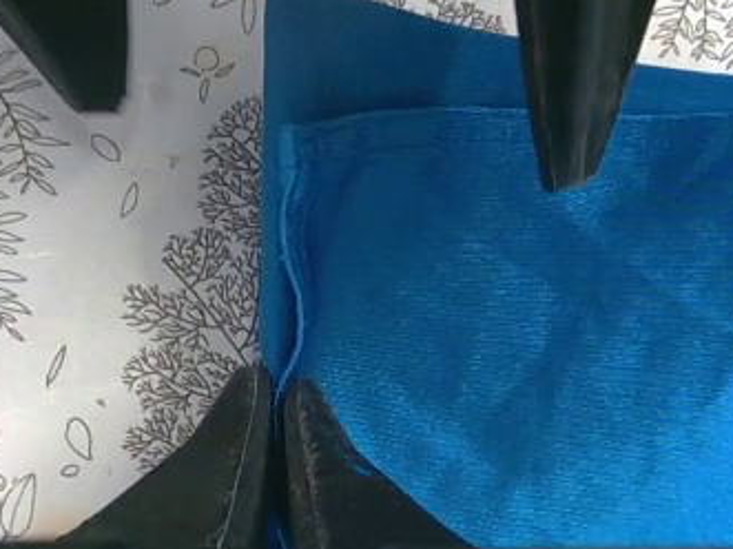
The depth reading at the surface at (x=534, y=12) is 10 cm.
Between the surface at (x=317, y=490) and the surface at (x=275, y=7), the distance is 12 cm.
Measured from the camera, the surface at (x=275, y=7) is 19 cm away.
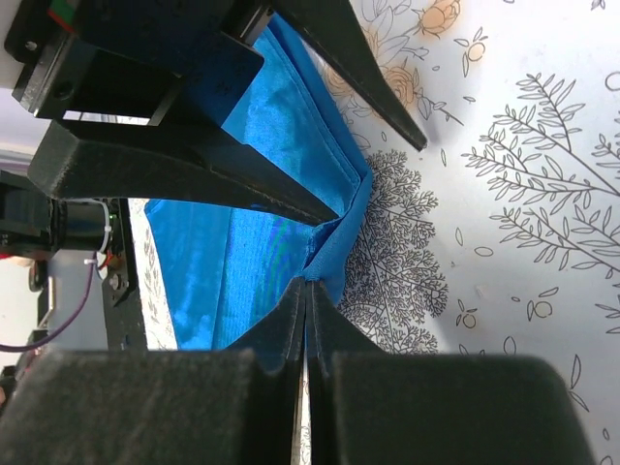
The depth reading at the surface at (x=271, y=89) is 25 cm.
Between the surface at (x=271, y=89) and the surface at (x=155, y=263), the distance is 23 cm.
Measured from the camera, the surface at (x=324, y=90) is 22 cm away.
